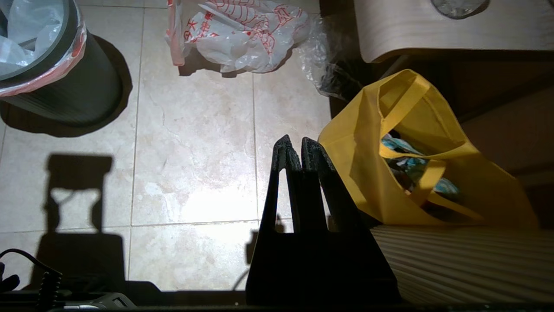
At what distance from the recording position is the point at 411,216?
1.474 ft

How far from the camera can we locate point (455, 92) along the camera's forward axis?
783 mm

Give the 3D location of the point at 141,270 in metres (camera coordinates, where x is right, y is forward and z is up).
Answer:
(-0.315, 0.645, -0.266)

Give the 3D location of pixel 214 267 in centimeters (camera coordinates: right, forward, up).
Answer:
(-15.1, 66.3, -26.5)

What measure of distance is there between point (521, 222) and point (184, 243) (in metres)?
0.656

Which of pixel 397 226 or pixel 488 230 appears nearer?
pixel 488 230

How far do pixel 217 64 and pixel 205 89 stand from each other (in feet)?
0.259

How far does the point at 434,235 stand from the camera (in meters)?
0.406

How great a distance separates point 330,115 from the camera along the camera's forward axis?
781 millimetres

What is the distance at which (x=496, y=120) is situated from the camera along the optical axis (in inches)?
25.98

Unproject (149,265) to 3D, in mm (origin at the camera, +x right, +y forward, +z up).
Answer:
(-298, 649, -257)

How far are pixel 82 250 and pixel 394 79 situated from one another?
0.747 meters

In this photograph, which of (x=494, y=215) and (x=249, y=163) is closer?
(x=494, y=215)

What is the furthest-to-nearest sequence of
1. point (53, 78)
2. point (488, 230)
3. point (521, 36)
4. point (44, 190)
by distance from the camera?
point (44, 190) → point (53, 78) → point (521, 36) → point (488, 230)

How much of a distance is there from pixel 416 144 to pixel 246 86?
0.456m

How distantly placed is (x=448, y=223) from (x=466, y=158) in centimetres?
10.6

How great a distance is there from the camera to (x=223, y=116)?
29.48 inches

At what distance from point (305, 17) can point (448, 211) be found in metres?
0.587

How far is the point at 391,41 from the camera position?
394 mm

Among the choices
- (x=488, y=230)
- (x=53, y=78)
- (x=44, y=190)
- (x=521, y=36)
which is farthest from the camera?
(x=44, y=190)

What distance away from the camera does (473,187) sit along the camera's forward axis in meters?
0.517

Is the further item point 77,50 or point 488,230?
point 77,50

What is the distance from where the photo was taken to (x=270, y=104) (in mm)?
770
